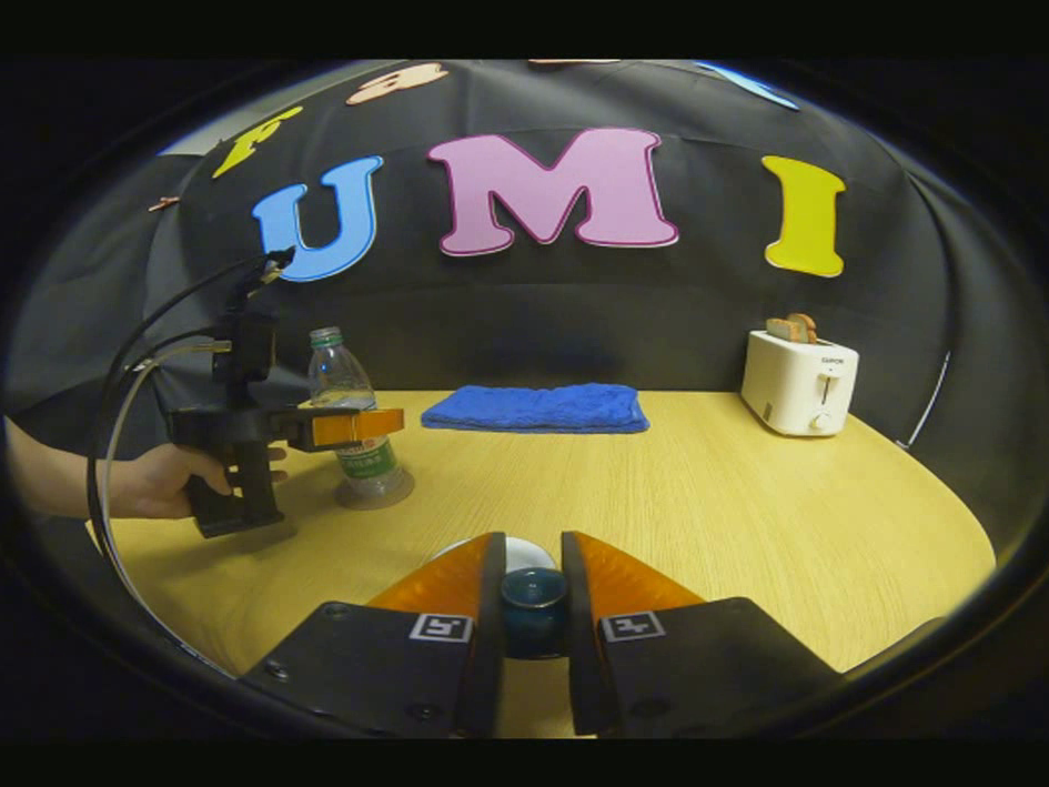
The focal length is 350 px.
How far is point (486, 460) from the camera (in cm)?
46.9
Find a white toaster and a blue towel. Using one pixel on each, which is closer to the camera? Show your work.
White toaster: at (797, 384), depth ~ 39.7 cm
Blue towel: at (595, 406), depth ~ 56.8 cm
Comparison: 39.7 < 56.8
Answer: white toaster
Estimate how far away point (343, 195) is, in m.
0.504
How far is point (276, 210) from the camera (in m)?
0.515
